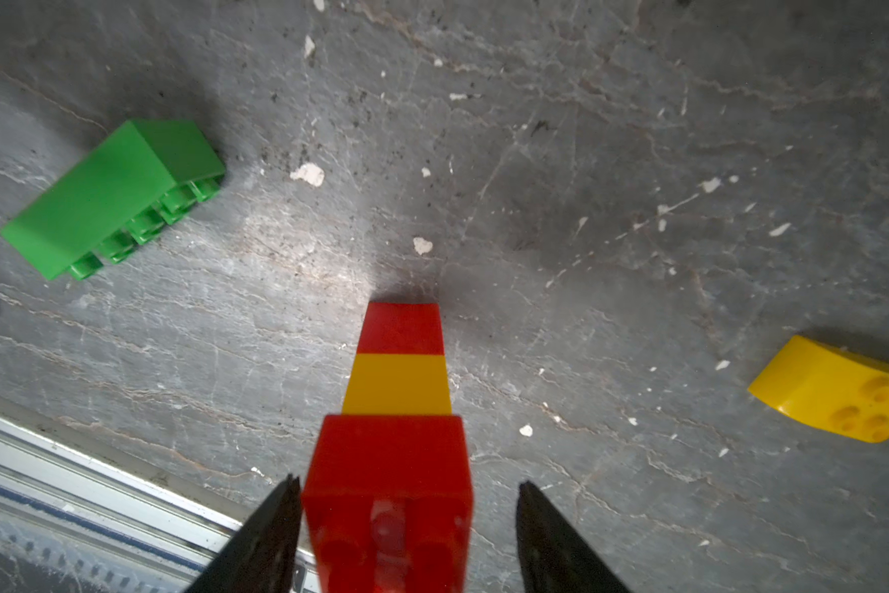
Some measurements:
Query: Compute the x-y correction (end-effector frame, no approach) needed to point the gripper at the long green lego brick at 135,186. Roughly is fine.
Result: left 0.09 metres, then up 0.07 metres
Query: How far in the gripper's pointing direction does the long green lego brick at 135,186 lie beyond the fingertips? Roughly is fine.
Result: 0.05 metres
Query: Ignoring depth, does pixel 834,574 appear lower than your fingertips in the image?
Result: yes
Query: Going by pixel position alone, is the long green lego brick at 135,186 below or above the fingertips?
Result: above
